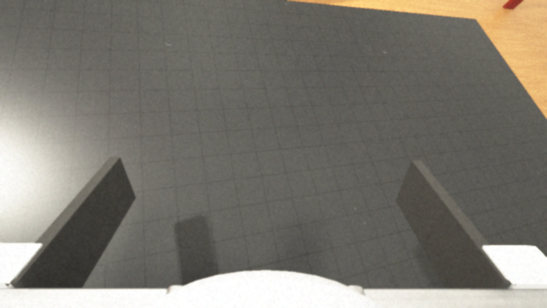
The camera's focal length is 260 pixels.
Which of these is closer to the viewer: the spot at (73, 195) or the spot at (264, 128)? Answer: the spot at (73, 195)
The spot at (493, 56) or the spot at (307, 216), which one's closer? Answer: the spot at (307, 216)
Give me the range from the camera to the spot at (480, 181). Answer: 19.1 cm
please estimate depth for the spot at (315, 50) Answer: 20.6 cm
Please report the distance between the lens and the spot at (465, 163). Answer: 19.5 cm
Let me check the distance from the spot at (480, 181) to the spot at (73, 195). Answer: 25.5 cm
